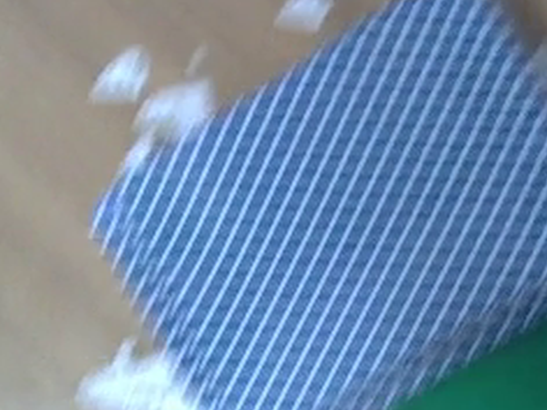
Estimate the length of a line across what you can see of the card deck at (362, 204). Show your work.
Actual span ≈ 6.7 cm
Opposite edges: (285, 75), (460, 367)
Span in pixels = sqrt((460 - 285)^2 + (367 - 75)^2) = 340 px
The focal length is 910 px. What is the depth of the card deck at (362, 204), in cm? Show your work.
Depth = focal length * actual span / span in pixels = 910 * 6.7 / 340 = 17.9 cm
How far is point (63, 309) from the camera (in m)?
0.208
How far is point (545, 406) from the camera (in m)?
0.191
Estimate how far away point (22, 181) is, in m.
0.212
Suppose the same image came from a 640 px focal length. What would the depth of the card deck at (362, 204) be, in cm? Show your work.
Depth = focal length * actual span / span in pixels = 640 * 6.7 / 340 = 12.6 cm
